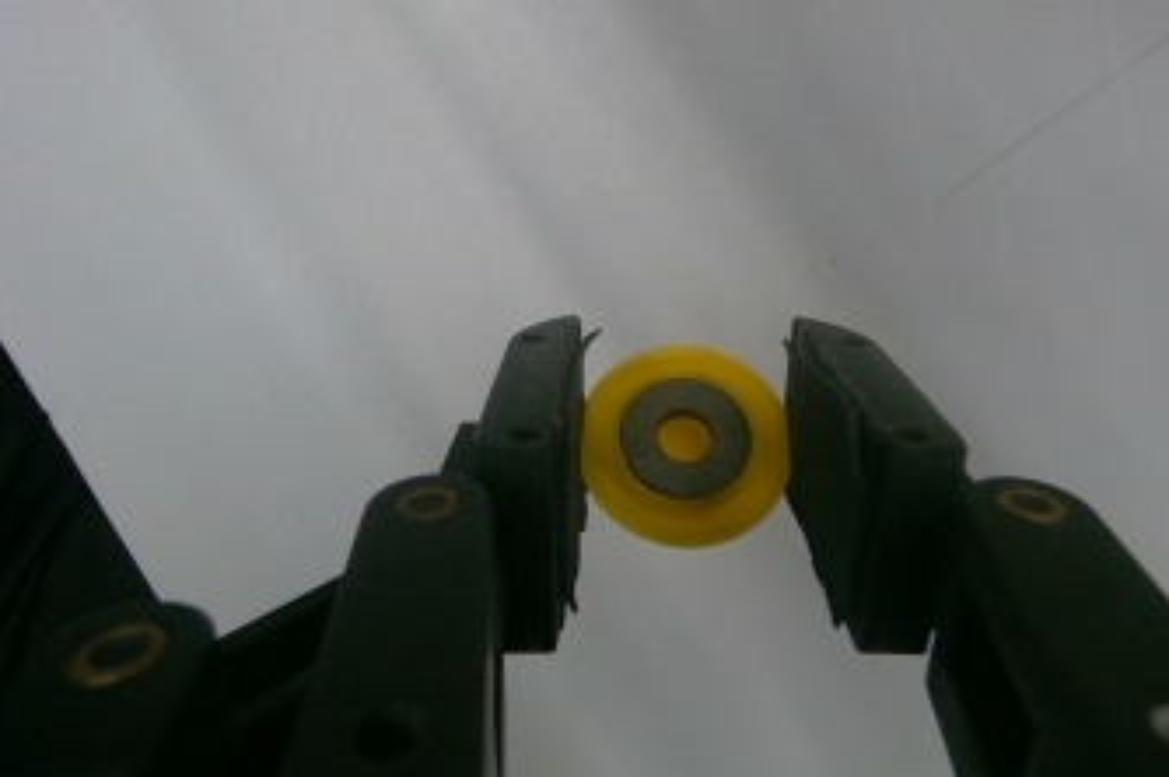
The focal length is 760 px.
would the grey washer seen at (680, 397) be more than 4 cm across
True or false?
false
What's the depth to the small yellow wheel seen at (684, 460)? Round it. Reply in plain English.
The distance between the lens and the small yellow wheel seen at (684, 460) is 9 cm.
